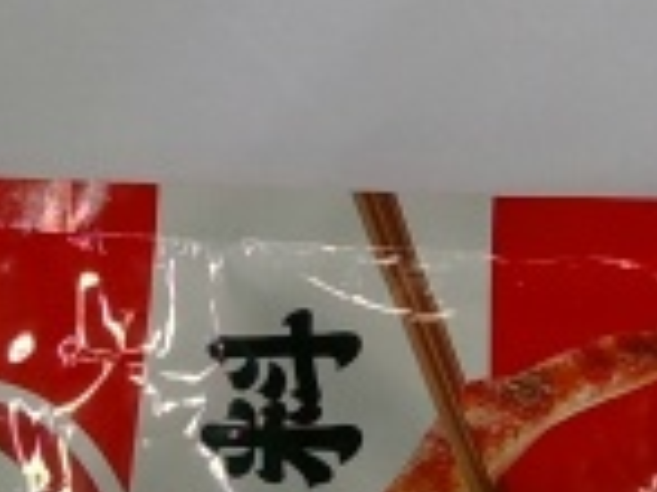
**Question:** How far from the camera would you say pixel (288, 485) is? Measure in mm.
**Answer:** 157

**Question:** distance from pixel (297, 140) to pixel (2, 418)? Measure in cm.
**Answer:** 7.1

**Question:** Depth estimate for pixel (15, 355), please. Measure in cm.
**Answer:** 16.4

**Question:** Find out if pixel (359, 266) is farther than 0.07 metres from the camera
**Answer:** Yes

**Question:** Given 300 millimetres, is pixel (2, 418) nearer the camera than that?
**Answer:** Yes

